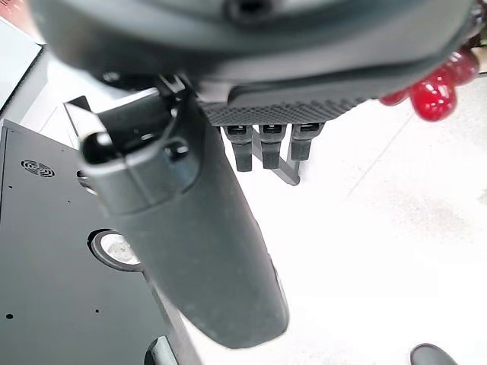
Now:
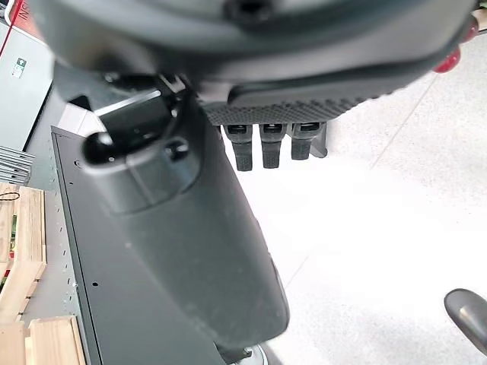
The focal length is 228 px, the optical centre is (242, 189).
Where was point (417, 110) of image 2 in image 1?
[390, 148]
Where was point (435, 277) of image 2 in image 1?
[402, 328]
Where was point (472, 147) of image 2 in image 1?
[443, 191]
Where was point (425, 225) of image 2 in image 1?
[394, 270]
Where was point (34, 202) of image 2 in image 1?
out of view
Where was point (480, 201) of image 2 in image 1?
[450, 249]
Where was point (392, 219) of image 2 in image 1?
[360, 259]
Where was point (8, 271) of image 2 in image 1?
out of view
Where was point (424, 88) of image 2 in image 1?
[398, 127]
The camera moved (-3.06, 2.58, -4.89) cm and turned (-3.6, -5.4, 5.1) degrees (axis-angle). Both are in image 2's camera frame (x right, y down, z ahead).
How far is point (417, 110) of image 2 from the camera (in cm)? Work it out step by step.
Same point in image 1: (390, 148)
Lens distortion: small
With the camera's turn undone = (390, 148) rotated by (3.6, 5.4, -5.1) degrees = (420, 114)
Parallax in y = 114 - 110 = 4 px, too small to triangulate
Depth by eye ≈ 50.2 cm
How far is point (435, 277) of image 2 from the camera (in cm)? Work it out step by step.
Same point in image 1: (402, 328)
Lens distortion: small
With the camera's turn undone = (402, 328) rotated by (3.6, 5.4, -5.1) degrees = (442, 303)
Parallax in y = 303 - 277 = 26 px
Pixels from centre = 303 - 189 = 114 px
Depth = (focal length * move down - pixels from centre * move ahead) / parallax = (228 * 2.58 - 114 * (-4.89)) / 26 = (588.24 - (-557.46)) / 26 = 1145.7 / 26 = 44.1 cm
